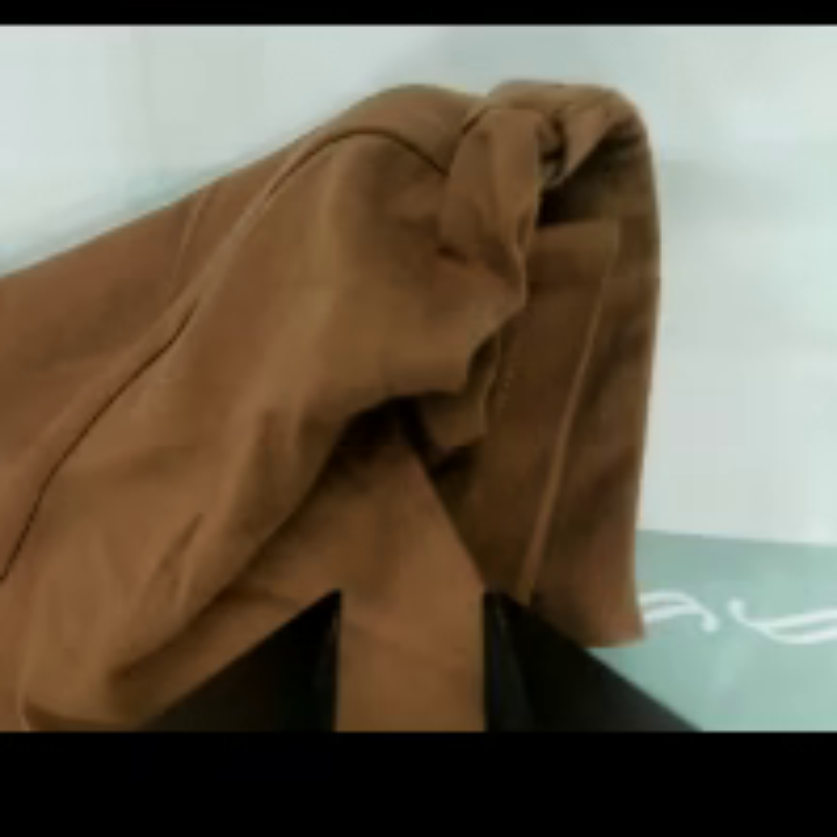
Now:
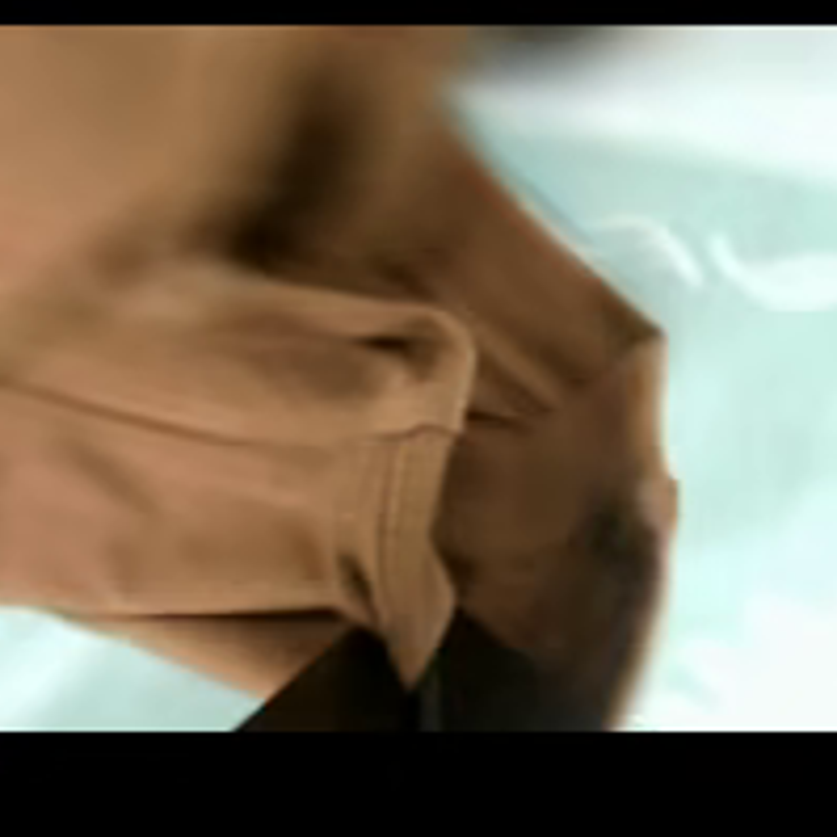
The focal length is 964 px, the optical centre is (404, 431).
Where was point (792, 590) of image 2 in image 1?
out of view
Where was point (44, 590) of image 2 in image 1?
out of view
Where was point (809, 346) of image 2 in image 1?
out of view
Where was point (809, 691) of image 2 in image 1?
out of view
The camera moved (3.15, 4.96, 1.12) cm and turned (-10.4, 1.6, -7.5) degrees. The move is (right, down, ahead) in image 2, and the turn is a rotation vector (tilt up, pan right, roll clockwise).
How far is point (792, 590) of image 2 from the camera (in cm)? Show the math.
Match in image 1: out of view, so can't triangulate
Depth ≈ 22.5 cm
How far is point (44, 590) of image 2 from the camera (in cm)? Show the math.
Match in image 1: out of view, so can't triangulate
Depth ≈ 23.5 cm
